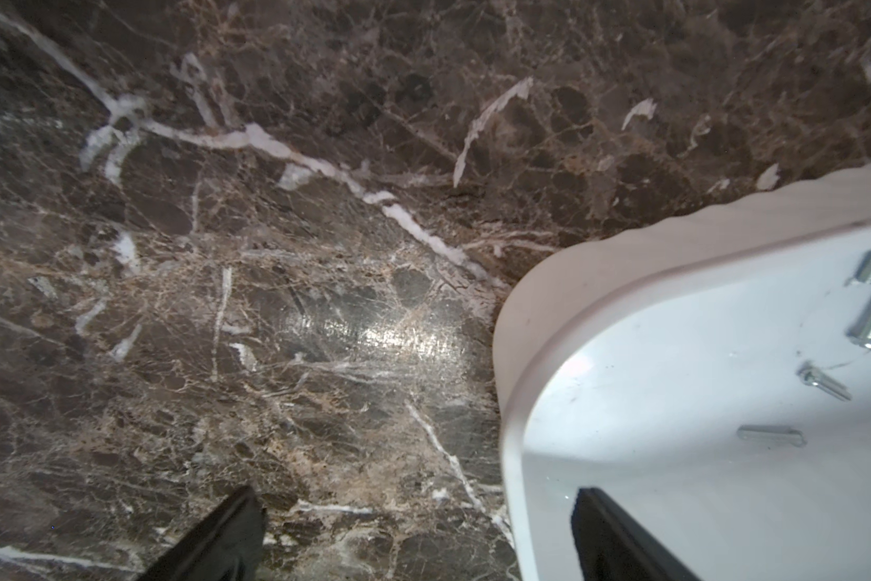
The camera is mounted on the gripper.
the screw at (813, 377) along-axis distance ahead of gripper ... 0.08 m.
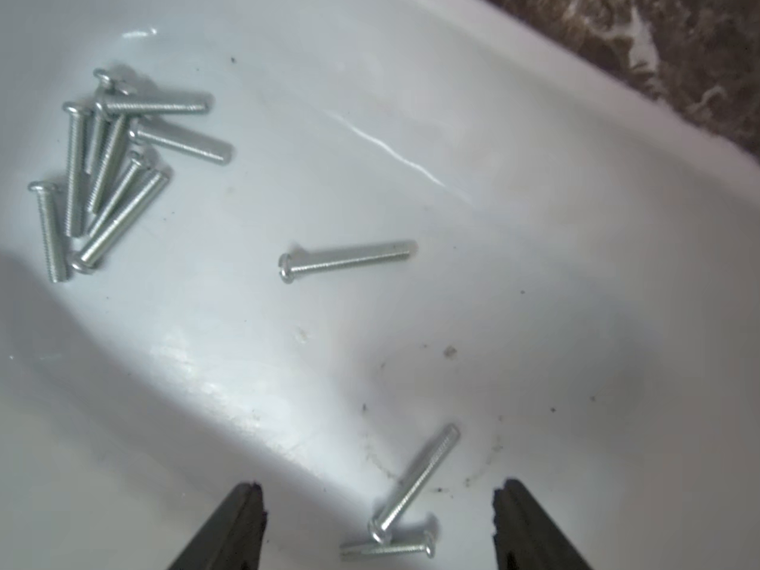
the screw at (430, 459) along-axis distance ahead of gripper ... 0.03 m.
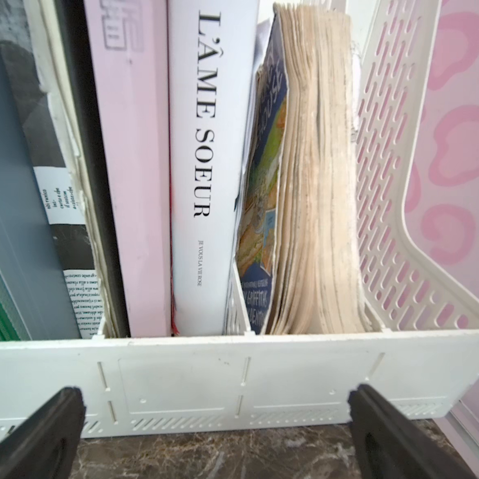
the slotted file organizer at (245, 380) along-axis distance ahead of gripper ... 0.05 m.
